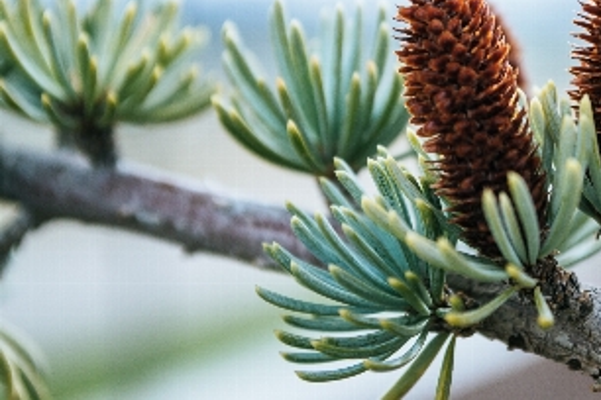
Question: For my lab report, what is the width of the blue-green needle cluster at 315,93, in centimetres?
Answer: It's about 2.9 cm across.

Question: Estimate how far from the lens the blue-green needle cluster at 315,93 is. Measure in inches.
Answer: About 8.3 in.

